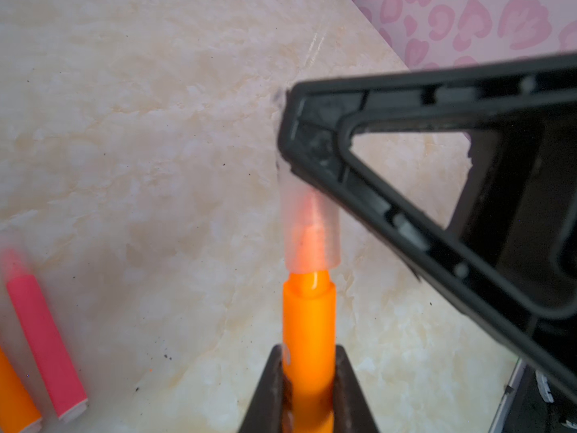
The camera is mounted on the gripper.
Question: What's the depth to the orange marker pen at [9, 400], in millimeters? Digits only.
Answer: 164

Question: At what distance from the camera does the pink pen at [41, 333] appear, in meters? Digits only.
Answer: 0.184

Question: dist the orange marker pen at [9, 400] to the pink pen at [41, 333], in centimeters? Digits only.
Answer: 3.6

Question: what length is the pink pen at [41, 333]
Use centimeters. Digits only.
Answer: 14.1

